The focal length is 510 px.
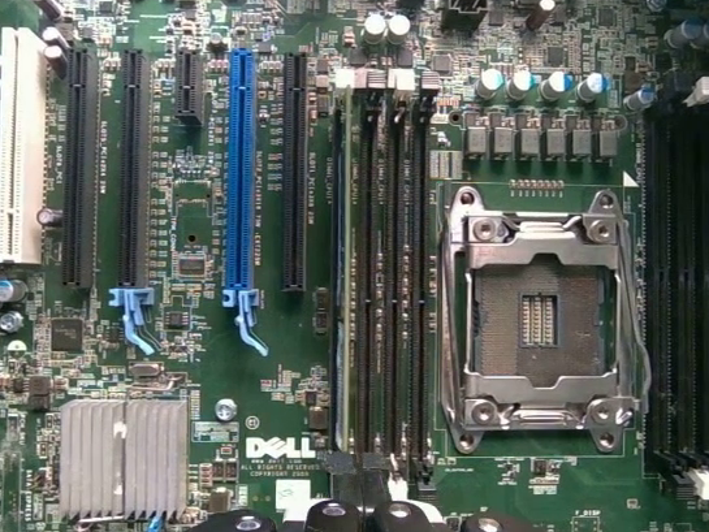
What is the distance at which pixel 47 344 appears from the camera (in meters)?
0.19

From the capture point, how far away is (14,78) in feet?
0.60

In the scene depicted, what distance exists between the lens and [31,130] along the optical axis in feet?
0.61

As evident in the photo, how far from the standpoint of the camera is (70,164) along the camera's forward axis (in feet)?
0.62

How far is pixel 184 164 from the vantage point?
0.20 meters

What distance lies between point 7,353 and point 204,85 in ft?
0.43

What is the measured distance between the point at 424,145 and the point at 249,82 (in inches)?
2.83

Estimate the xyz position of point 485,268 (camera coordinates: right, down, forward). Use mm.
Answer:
(51, 1, 202)

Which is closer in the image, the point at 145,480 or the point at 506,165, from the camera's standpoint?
the point at 145,480

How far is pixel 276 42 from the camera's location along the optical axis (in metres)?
0.20

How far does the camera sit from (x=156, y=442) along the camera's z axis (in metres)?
0.19

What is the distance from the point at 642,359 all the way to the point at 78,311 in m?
0.22

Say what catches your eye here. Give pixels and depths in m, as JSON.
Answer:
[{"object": "memory stick", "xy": [342, 267], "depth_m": 0.195}, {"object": "processor socket", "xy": [539, 319], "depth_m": 0.204}, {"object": "finned heat sink", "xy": [122, 455], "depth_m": 0.186}]

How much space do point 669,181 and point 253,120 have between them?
0.551 feet

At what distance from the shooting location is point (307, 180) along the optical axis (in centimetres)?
20.1

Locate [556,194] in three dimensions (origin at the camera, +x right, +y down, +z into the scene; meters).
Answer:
(0.081, -0.029, 0.209)
